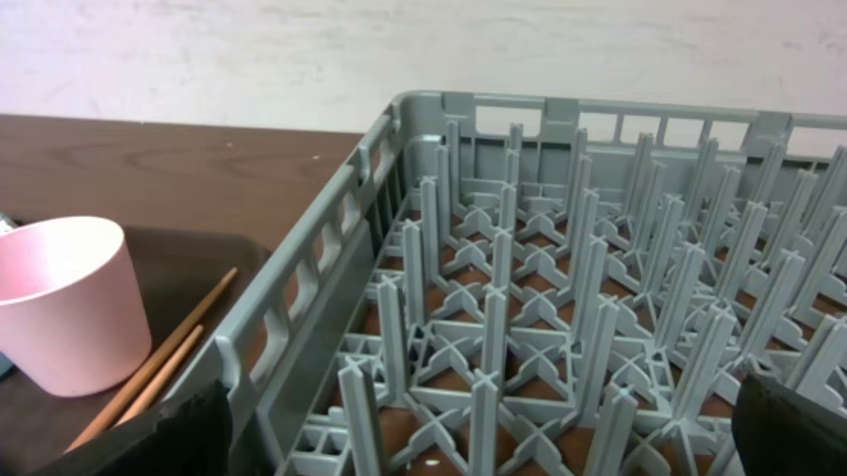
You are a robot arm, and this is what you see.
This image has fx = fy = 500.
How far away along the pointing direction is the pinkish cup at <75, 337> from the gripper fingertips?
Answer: 5.5 in
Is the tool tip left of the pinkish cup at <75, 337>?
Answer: No
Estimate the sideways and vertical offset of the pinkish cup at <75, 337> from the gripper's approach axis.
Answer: Left 8.4 in and down 3.3 in
